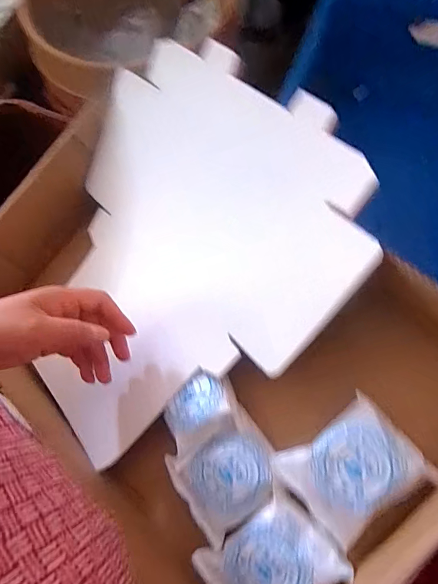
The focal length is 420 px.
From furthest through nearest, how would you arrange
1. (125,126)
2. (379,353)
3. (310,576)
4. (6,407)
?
(125,126) > (379,353) > (310,576) > (6,407)

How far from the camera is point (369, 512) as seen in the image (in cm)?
31.4

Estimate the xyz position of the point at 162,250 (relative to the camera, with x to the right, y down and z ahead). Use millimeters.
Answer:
(-59, -42, 445)

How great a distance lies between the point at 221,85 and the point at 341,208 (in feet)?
0.483

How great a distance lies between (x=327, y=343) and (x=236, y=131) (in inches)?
7.80

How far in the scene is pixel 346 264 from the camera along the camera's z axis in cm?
31.3

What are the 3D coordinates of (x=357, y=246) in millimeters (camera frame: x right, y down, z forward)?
(96, -31, 307)

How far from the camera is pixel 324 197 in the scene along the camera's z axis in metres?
0.322

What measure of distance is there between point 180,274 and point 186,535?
0.252 m

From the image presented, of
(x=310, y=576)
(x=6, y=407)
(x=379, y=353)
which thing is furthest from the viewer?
(x=379, y=353)

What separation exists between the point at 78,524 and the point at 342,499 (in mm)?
201

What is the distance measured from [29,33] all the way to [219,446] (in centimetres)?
59.9

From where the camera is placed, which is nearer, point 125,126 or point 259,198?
point 259,198

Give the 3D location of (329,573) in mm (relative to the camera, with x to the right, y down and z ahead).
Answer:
(83, 210, 305)

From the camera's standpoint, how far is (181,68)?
0.380 m

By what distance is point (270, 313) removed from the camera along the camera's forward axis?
36.2cm

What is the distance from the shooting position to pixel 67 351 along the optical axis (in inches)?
14.90

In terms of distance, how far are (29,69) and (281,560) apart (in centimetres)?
68.0

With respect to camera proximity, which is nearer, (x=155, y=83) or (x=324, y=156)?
(x=324, y=156)

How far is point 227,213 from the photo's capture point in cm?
40.5

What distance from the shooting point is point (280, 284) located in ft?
1.184

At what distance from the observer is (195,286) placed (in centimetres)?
42.9

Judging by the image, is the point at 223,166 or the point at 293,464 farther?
the point at 223,166
